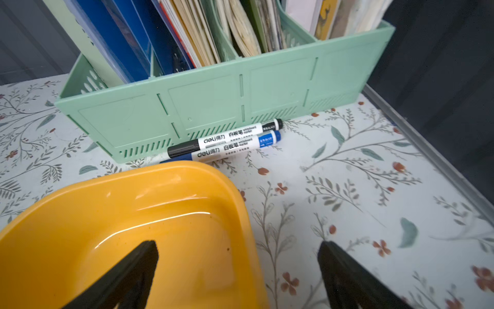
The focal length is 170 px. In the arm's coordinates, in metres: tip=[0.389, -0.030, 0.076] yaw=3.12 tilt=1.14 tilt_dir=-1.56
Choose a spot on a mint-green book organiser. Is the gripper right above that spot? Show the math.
Mint-green book organiser: pixel (143, 116)
Spot straight below the gripper: (244, 267)
Offset right in the image ~ -0.103 m
Offset up in the image ~ 0.117 m
Image right, in the arm's axes = (cos(yaw), sin(yaw)) = (cos(3.12), sin(3.12)) = (-1.000, 0.022)
Image up, in the arm's axes = (-sin(yaw), cos(yaw)) = (-0.022, -1.000)
Move = offset right * image right + offset up * image up = -0.103 * (-1.000, 0.022) + 0.117 * (-0.022, -1.000) = (0.100, -0.119) m
Target = tip + move = (0.389, -0.030) + (0.100, -0.119) = (0.489, -0.149) m
Distance to move = sqrt(0.100**2 + (-0.119)**2) = 0.155 m
Lined up (within 0.02 m)? 0.155 >= 0.02, so no
